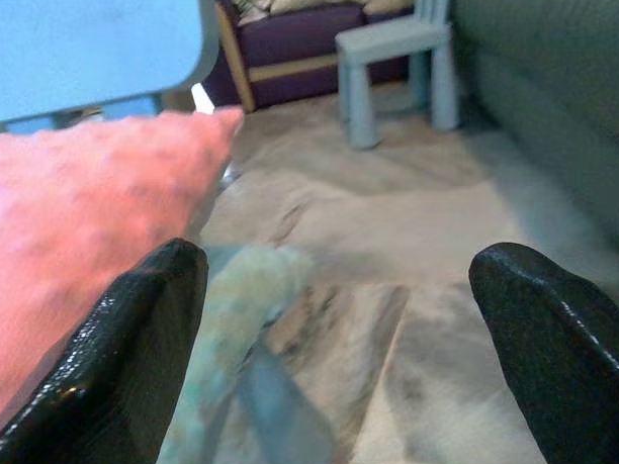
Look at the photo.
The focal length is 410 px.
- In three-dimensional space, how far apart are the spot at column 177, row 160 and the spot at column 442, row 80?
A: 1141 mm
B: 1896 mm
C: 686 mm
D: 413 mm
- A
- Is the spot at column 375, row 366 or is the spot at column 51, row 83 the farther one from the camera?
A: the spot at column 375, row 366
B: the spot at column 51, row 83
- A
- how far away is the spot at column 442, row 80 from the camera in this shot
A: 2393 mm
B: 1191 mm
- B
- What's the distance from my viewpoint to the spot at column 471, row 403?
A: 558 mm
B: 231 mm
C: 359 mm
D: 149 mm
- A
